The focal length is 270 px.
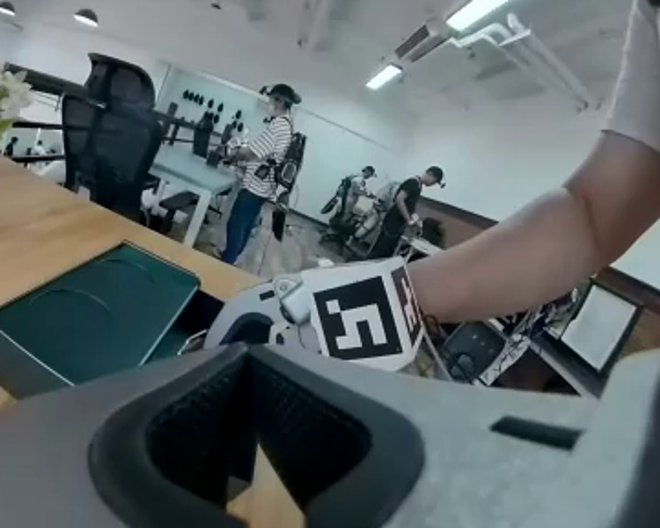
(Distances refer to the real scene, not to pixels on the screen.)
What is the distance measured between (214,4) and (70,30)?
11.391 ft

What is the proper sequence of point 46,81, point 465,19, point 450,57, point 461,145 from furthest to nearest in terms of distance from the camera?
point 461,145 → point 450,57 → point 465,19 → point 46,81

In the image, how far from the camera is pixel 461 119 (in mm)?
4092

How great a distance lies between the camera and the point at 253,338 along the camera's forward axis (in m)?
0.26

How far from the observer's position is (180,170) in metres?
1.24

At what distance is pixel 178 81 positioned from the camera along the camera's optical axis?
163.52 inches

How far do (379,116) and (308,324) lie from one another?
18.307 feet

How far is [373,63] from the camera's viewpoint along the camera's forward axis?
4333 millimetres

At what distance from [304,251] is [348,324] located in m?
3.57

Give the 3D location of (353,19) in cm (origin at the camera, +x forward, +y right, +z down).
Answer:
(326.1, 61.6, -353.7)

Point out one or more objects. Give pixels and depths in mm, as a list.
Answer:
- lid (81,316): 197 mm

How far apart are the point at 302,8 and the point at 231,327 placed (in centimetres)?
510.4

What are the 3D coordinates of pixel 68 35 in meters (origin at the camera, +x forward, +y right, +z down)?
(2.635, -4.923, -4.547)

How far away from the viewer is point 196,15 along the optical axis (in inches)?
139.44

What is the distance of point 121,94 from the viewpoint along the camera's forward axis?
0.63m

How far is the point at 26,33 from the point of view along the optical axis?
6.963 feet

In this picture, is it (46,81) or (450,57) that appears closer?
(46,81)

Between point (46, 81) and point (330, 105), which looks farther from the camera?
point (330, 105)
